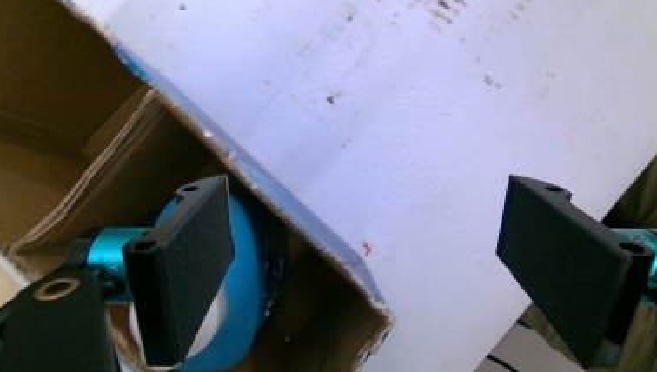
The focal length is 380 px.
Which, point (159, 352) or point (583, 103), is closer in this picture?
point (159, 352)

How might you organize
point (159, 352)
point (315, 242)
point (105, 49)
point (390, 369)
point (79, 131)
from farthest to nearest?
point (390, 369) > point (79, 131) > point (105, 49) > point (315, 242) > point (159, 352)

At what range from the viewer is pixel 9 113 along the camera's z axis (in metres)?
0.239

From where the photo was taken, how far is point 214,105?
335mm

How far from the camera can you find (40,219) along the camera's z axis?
20.0 cm

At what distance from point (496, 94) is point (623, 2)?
0.489 feet

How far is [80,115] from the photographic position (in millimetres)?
295

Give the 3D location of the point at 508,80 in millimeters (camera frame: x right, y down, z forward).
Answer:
(164, -96, 341)

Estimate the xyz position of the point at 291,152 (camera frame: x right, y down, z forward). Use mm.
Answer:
(-33, -30, 335)

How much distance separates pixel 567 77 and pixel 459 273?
0.205 metres

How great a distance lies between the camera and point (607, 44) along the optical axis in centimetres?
34.4

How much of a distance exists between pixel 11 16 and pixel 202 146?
12.6 centimetres

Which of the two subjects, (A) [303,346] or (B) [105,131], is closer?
(A) [303,346]

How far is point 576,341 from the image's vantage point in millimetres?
76

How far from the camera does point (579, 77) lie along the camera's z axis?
1.122ft

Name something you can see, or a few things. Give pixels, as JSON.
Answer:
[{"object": "bottle", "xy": [245, 279]}, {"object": "box", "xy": [313, 235]}]

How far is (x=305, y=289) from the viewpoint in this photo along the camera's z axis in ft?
1.065

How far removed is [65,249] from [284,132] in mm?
191
